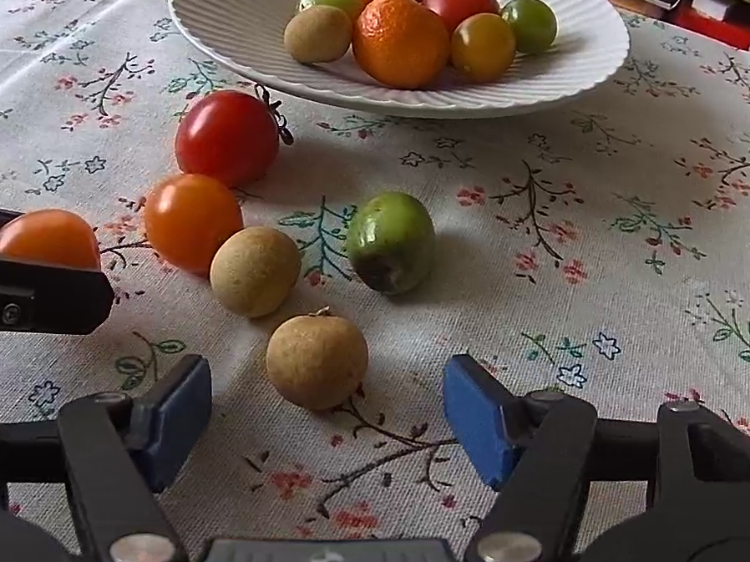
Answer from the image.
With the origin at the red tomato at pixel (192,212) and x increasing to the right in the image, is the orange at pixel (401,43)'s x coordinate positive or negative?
positive
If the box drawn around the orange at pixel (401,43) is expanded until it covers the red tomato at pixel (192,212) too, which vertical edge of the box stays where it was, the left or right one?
right
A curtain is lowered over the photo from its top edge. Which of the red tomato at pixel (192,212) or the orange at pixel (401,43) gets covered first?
the orange
